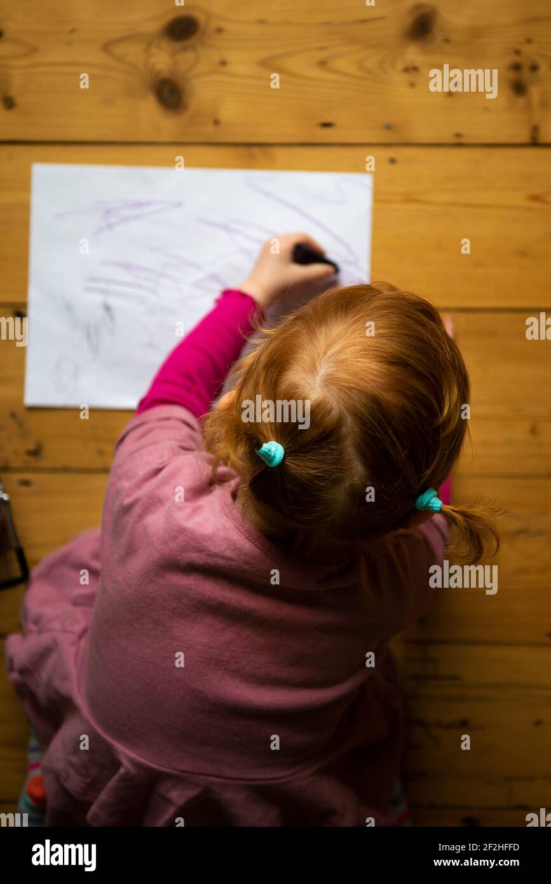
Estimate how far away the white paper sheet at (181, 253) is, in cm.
71.1
